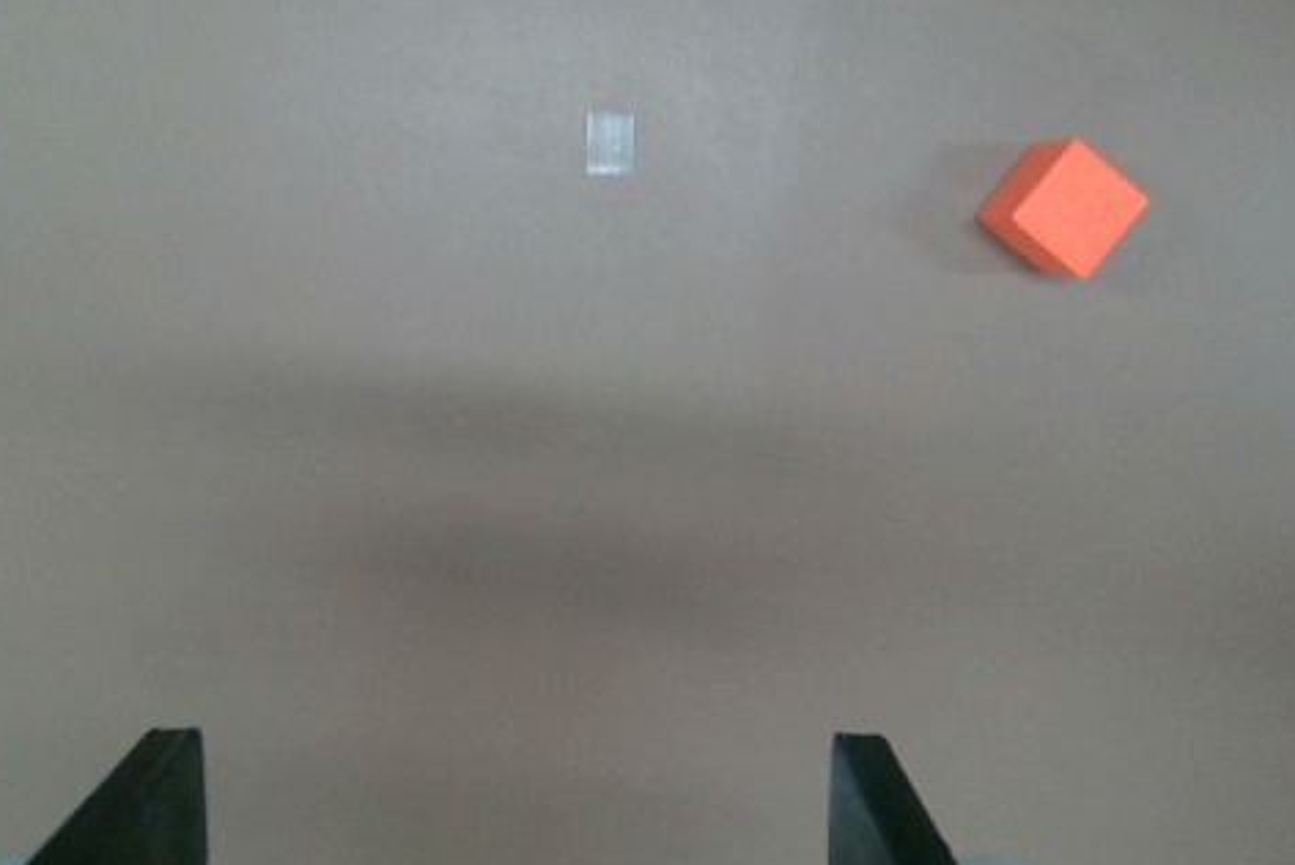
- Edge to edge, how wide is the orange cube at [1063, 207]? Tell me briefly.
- Something like 6.1 centimeters.
